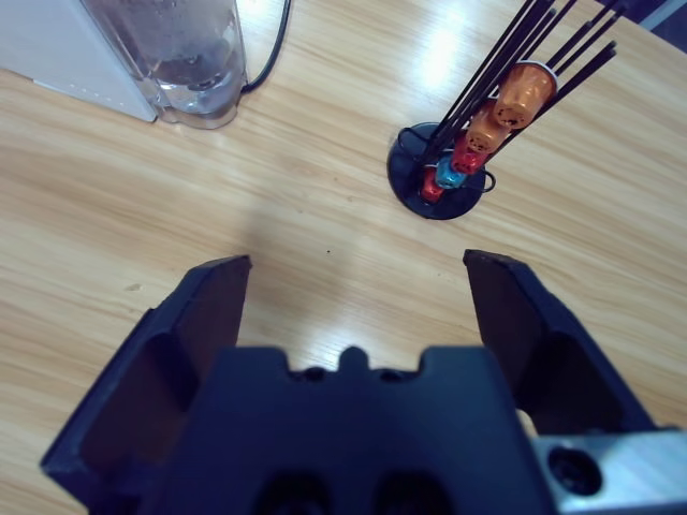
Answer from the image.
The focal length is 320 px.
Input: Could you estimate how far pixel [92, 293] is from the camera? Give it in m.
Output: 0.28
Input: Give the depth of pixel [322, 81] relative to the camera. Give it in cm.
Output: 35
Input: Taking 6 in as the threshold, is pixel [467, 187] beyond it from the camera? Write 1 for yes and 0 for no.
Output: 1
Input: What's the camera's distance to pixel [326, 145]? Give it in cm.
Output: 34
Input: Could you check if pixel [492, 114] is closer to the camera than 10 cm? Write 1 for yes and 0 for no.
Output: 0
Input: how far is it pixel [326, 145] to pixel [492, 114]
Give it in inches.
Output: 7
